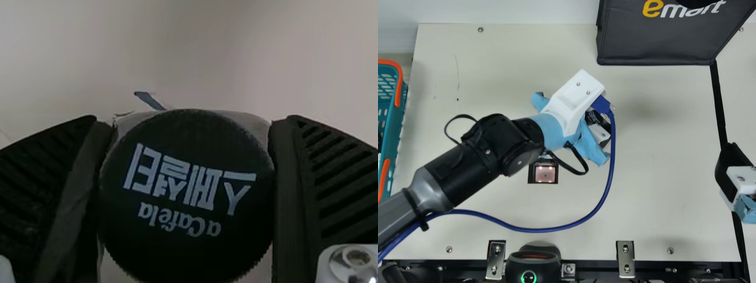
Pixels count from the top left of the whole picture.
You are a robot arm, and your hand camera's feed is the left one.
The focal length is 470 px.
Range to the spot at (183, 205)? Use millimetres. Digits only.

98

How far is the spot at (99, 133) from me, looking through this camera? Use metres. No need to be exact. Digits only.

0.12

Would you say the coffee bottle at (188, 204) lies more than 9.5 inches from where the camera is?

no

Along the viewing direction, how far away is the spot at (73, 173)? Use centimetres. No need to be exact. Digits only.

10

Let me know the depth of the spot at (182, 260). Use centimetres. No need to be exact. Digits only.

10

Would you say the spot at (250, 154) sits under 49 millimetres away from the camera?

no

